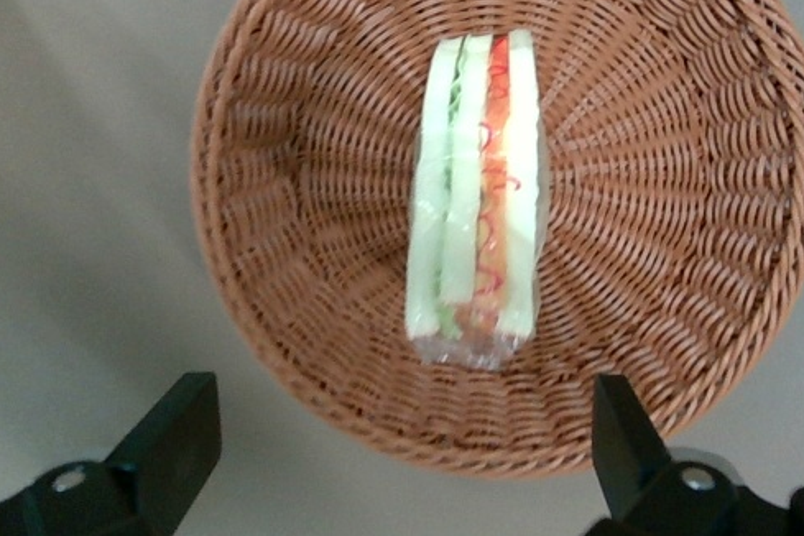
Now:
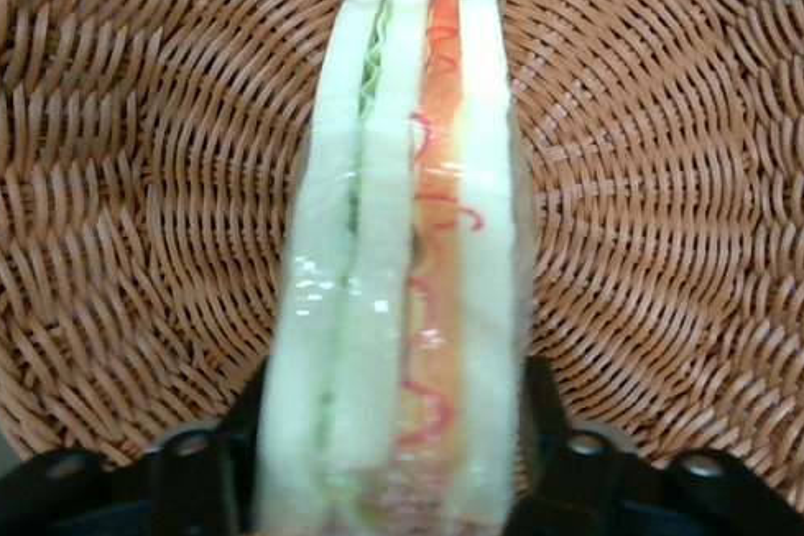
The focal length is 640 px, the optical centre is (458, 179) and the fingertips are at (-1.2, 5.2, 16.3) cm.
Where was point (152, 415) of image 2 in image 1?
[307, 310]
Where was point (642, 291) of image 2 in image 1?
[627, 238]
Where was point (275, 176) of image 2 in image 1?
[386, 158]
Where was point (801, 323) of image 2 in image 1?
[731, 259]
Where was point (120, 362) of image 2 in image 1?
[287, 276]
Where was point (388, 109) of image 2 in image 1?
[466, 119]
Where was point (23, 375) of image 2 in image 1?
[239, 278]
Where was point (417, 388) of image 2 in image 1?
[483, 269]
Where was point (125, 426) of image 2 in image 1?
[293, 315]
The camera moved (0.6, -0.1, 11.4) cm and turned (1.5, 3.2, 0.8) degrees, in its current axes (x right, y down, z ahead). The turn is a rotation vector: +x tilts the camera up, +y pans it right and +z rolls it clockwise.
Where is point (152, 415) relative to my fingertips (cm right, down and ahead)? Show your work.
Match in image 1: (307, 310)
Lens distortion: small
Without the rotation = (307, 310) rotated by (-1.5, -3.2, -0.8) degrees = (270, 332)
Parallax in x = 270 − 152 = 118 px
Pixels from centre = 270 − 458 = -188 px
Depth = (focal length × move right − pixels from centre × move ahead) / parallax = (640 × 0.6 − (-188) × 11.4) / 118 = (384 − (-2143.2)) / 118 = 2527.2 / 118 = 21.4 cm
Right of the camera = (x − centre x) × depth / focal length = (152 − 458) × 21.4 / 640 = -10.2 cm
Down from the camera = (y − centre y) × depth / focal length = (415 − 179) × 21.4 / 640 = 7.9 cm
From the fingertips = (right, down, depth) − fingertips = (-10.2, 7.9, 21.4) − (-1.2, 5.2, 16.3) = (-9.0, 2.7, 5.1) cm
Is that point where the fingertips would close? no
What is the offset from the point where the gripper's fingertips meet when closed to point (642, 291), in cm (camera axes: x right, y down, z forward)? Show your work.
Match in image 1: (627, 238)
Lens distortion: small
Without the rotation = (627, 238) rotated by (-1.5, -3.2, -0.8) degrees = (591, 252)
Parallax in x = 591 − 642 = -51 px
Pixels from centre = 591 − 458 = 133 px
Depth = (focal length × move right − pixels from centre × move ahead) / parallax = (640 × 0.6 − 133 × 11.4) / (-51) = (384 − 1516.2) / (-51) = -1132.2 / (-51) = 22.2 cm
Right of the camera = (x − centre x) × depth / focal length = (642 − 458) × 22.2 / 640 = 6.4 cm
Down from the camera = (y − centre y) × depth / focal length = (291 − 179) × 22.2 / 640 = 3.9 cm
From the fingertips = (right, down, depth) − fingertips = (6.4, 3.9, 22.2) − (-1.2, 5.2, 16.3) = (7.6, -1.3, 5.9) cm
Is that point where the fingertips would close? no
